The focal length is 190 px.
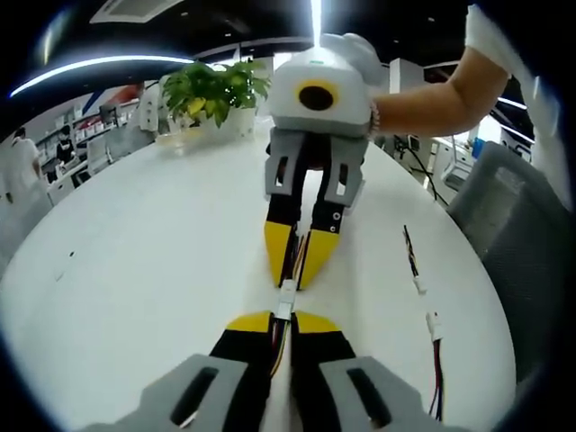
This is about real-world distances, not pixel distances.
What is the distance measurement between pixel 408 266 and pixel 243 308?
157 millimetres

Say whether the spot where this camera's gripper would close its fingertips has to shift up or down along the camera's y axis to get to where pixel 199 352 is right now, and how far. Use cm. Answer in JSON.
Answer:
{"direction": "down", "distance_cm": 3.7}

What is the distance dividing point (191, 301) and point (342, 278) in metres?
0.127

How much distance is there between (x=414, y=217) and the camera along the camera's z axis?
23.0cm

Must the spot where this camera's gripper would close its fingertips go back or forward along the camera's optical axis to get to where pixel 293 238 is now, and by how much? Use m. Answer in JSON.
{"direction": "forward", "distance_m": 0.023}

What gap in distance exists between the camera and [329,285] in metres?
0.147

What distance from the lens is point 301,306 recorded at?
0.132 meters

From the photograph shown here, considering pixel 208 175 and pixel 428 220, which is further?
pixel 208 175

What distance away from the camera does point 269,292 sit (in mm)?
142

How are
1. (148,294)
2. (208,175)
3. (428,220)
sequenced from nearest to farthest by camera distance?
(148,294)
(428,220)
(208,175)

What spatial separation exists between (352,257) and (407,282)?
0.197 ft

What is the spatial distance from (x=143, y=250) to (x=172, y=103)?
55.8 cm

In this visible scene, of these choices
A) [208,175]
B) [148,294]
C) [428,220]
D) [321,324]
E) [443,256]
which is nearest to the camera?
[321,324]

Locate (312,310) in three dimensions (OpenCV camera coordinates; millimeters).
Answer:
(20, 64, 129)

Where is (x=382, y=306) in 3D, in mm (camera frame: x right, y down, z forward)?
(77, 67, 127)

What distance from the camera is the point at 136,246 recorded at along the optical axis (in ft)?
0.588

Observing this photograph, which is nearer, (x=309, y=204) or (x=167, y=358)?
(x=167, y=358)

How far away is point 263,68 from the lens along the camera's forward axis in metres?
0.484

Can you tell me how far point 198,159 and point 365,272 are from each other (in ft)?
1.515

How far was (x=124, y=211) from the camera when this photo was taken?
0.244 metres

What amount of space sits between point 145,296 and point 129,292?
0.077ft

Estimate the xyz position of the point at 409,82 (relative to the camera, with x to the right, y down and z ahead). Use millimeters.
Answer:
(2963, -3344, 2864)

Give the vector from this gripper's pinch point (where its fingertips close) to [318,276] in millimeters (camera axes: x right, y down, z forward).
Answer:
(30, -5, 31)

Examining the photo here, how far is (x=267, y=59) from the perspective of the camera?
11.252 ft

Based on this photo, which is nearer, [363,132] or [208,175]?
[363,132]

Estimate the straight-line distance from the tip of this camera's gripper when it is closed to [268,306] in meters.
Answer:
0.017

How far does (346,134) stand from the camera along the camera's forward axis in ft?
0.457
